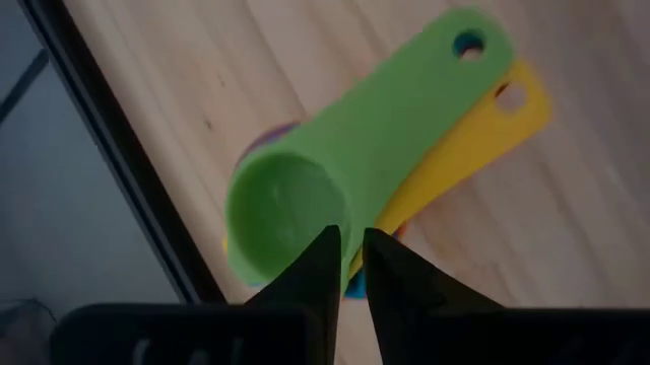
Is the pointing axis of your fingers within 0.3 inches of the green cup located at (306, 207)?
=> Nope.
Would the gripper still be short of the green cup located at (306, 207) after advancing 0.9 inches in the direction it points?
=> Yep.
